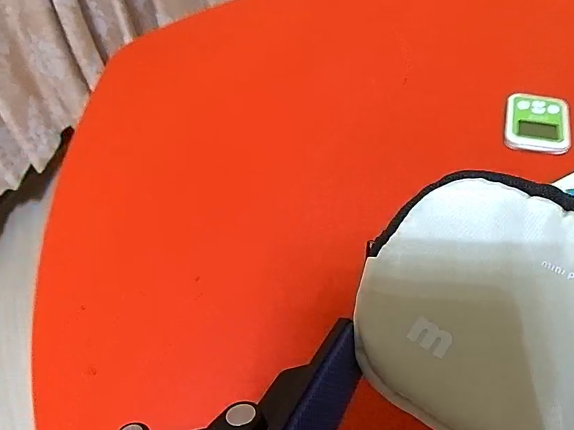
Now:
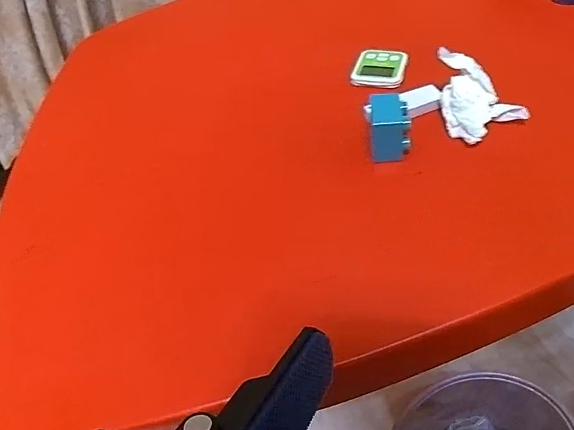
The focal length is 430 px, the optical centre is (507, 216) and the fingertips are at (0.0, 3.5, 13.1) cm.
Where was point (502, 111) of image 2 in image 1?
out of view
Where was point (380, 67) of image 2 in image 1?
[540, 123]
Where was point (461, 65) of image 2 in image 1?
out of view
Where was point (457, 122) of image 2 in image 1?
out of view
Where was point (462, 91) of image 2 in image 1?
out of view
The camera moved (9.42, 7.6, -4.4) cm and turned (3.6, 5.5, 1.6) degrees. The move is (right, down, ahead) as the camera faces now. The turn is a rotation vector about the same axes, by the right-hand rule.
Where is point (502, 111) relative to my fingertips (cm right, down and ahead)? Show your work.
Same point in image 1: out of view, so can't triangulate
Estimated depth ≈ 29.5 cm
Right of the camera = (x − centre x) × depth ÷ focal length = (502 − 507) × 29.5 ÷ 430 = -0.3 cm
Down from the camera = (y − centre y) × depth ÷ focal length = (111 − 216) × 29.5 ÷ 430 = -7.2 cm
From the fingertips = (right, down, depth) − fingertips = (-0.3, -7.2, 29.5) − (0.0, 3.5, 13.1) = (-0.3, -10.7, 16.4) cm
Is that point where the fingertips would close? no
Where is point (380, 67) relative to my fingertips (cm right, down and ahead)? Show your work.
Same point in image 1: (540, 123)
Lens distortion: too large to triangulate
Estimated depth ≈ 31.7 cm
Right of the camera ≈ -10.0 cm
Down from the camera ≈ -11.8 cm
From the fingertips = (right, down, depth) − fingertips = (-10.0, -11.8, 31.7) − (0.0, 3.5, 13.1) = (-10.0, -15.3, 18.6) cm
Is that point where the fingertips would close? no
